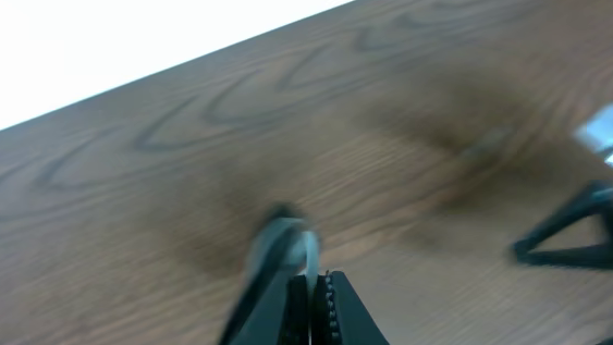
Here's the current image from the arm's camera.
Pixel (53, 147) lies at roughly 16.9 inches from the camera.
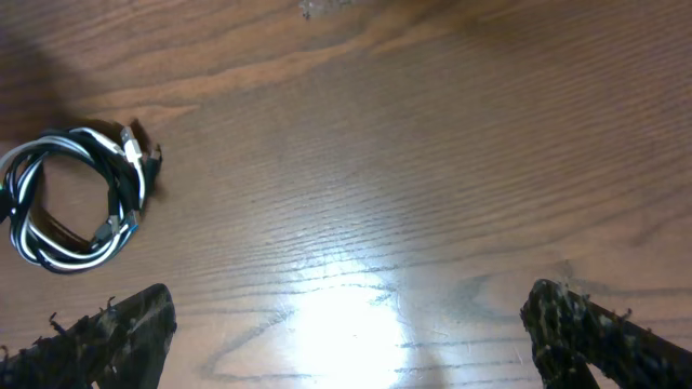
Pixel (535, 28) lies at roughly 9.2 inches from the camera.
